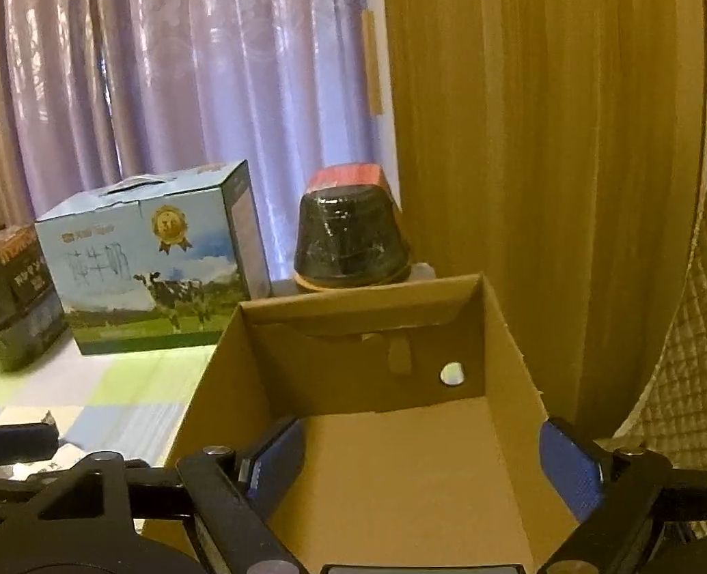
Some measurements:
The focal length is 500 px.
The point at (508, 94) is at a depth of sixty-six centimetres.
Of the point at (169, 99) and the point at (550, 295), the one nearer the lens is the point at (550, 295).
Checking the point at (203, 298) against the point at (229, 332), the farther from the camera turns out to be the point at (203, 298).
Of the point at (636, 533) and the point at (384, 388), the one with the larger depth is the point at (384, 388).
